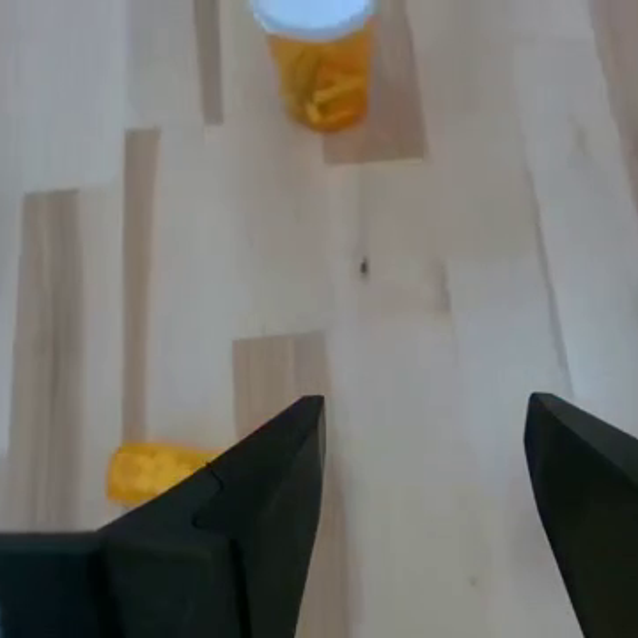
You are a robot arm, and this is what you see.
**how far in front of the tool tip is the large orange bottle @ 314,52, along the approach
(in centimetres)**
13.2 cm

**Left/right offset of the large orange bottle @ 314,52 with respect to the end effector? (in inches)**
Left by 1.3 in

